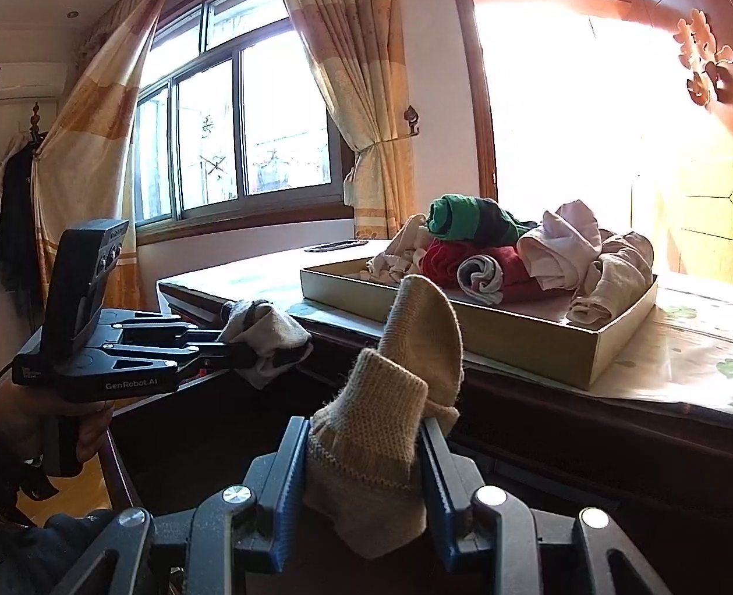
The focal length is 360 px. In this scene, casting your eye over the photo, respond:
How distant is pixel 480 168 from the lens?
1.234 metres

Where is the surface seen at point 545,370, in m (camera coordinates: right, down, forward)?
(0.093, 0.036, 0.167)

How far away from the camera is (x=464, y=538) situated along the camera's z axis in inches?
2.41

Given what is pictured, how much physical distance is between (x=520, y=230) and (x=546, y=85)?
3.962ft

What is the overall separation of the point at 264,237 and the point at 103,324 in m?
1.392

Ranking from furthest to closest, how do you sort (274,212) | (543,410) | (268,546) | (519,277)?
(274,212), (519,277), (543,410), (268,546)

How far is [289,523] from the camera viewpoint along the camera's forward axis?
71 mm

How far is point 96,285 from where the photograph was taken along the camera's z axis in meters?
0.177

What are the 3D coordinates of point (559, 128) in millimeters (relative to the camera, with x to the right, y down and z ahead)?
(738, -669, 1124)

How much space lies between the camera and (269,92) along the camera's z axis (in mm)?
1499

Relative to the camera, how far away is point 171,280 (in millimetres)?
610

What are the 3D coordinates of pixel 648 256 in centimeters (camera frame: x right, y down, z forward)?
(26.1, -4.6, 25.5)

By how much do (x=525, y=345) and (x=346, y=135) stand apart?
4.258ft

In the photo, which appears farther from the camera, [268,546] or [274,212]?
[274,212]

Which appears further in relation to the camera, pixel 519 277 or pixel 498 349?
pixel 519 277

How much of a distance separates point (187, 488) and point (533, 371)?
304 millimetres

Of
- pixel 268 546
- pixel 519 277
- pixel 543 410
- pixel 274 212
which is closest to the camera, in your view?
pixel 268 546

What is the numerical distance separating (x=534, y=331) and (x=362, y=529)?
0.127 metres

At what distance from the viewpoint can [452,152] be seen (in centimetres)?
125.0

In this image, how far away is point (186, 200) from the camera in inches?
72.98

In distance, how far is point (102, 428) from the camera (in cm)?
18.4

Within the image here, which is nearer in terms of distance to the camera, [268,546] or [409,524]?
[268,546]

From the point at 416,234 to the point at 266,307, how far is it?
0.746 ft
